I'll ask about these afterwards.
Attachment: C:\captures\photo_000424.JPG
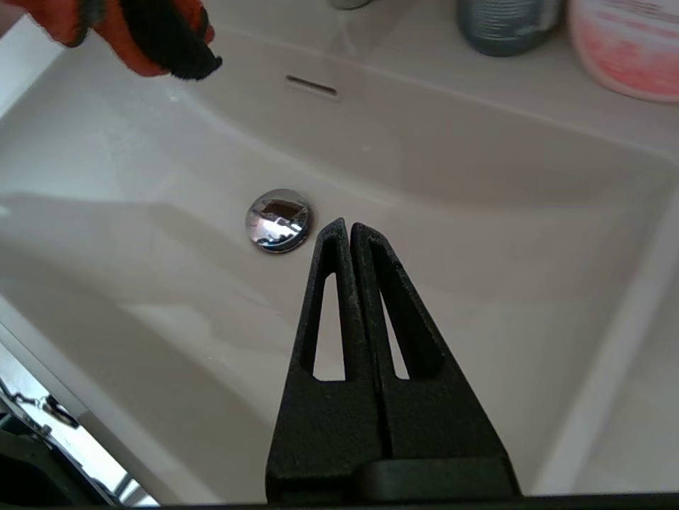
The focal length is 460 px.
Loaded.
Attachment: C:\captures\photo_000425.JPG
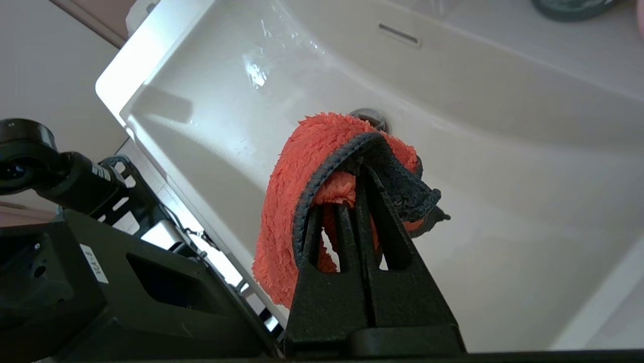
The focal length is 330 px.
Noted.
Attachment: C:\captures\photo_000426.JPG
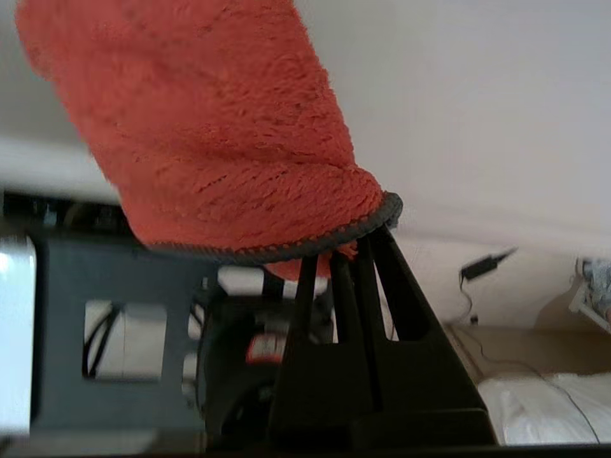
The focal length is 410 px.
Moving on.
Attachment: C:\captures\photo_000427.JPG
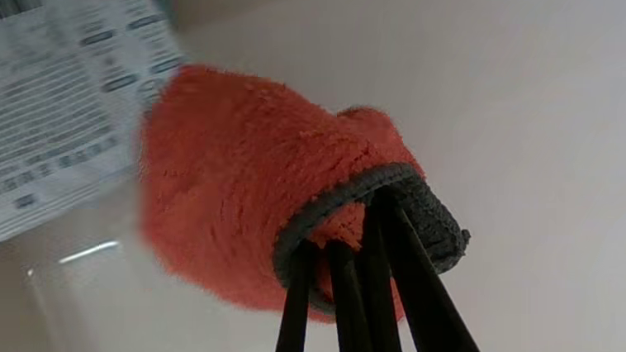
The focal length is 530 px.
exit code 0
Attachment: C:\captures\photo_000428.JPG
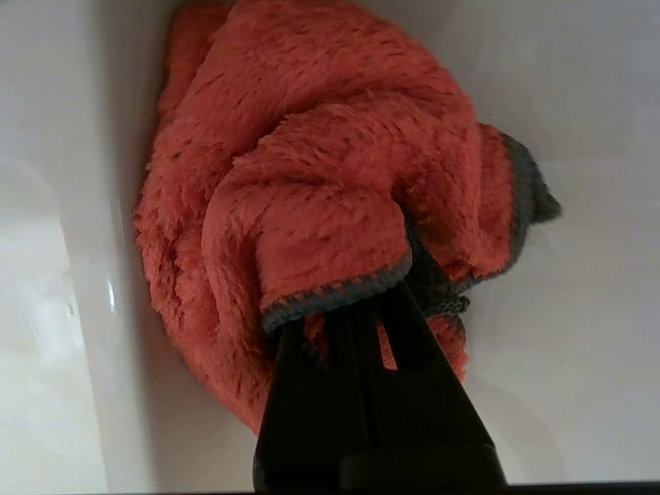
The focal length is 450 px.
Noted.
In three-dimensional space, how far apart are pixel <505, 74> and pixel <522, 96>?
0.3 in
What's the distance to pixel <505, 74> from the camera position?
4.5 in
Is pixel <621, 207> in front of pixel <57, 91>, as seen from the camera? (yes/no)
no
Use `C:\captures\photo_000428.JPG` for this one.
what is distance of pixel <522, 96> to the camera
4.5 in
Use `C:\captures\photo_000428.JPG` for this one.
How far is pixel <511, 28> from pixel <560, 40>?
0.5 in
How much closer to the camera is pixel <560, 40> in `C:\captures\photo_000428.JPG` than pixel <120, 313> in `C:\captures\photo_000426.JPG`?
8.1 in
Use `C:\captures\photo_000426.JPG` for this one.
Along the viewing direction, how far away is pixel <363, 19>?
8.1 in
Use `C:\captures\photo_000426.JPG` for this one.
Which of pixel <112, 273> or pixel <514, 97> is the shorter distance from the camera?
pixel <514, 97>
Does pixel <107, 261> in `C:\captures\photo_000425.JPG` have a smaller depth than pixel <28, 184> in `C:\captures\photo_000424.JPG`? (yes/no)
yes
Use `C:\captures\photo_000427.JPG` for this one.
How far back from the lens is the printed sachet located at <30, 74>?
9.0 in
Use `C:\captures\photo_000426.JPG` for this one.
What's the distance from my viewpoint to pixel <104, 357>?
13.0 in
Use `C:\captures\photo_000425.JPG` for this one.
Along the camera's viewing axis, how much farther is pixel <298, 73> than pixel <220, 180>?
3.7 in
